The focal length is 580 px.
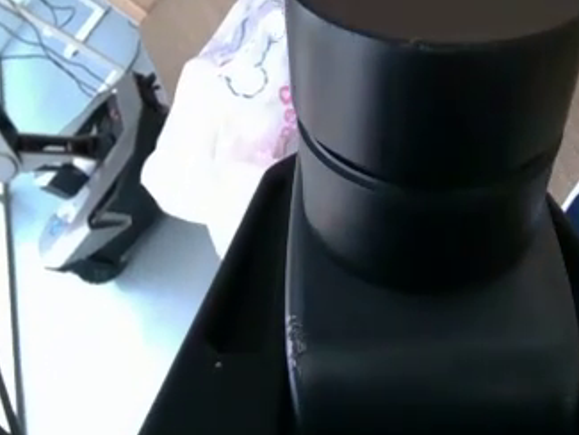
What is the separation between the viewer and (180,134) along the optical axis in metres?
0.39

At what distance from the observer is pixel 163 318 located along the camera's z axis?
1.80m

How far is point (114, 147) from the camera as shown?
1.90 metres

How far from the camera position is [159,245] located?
195.6 cm

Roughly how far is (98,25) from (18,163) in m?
1.46

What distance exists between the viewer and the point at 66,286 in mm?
2332

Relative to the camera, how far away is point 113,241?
2010mm

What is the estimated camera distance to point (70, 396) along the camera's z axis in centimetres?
201.6

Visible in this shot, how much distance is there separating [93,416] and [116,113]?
0.97 metres

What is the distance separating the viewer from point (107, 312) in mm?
2037

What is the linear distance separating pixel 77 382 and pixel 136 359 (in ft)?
1.09

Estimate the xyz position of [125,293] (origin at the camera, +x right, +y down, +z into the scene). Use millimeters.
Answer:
(-536, 251, 2001)

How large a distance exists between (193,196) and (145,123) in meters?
1.52

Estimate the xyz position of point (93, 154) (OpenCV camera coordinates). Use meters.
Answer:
(-0.660, -0.216, 2.055)
